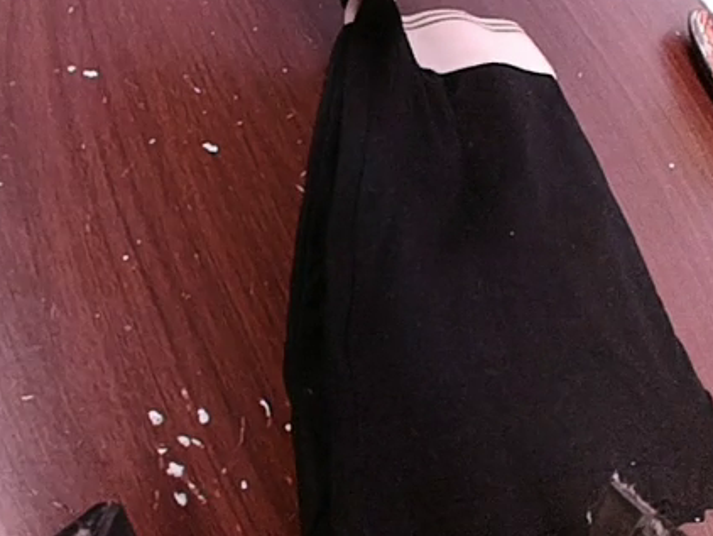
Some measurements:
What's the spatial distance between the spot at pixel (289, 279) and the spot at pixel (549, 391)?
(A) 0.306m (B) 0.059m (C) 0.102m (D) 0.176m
(C) 0.102m
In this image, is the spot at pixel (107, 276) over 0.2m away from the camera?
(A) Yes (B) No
(B) No
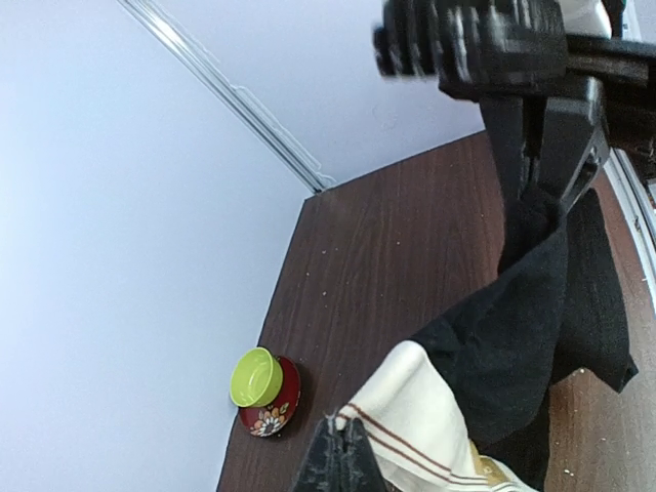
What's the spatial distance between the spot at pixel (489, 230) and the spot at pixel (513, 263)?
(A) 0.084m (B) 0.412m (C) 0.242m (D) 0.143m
(B) 0.412m
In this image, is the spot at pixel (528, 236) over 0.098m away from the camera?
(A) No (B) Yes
(B) Yes
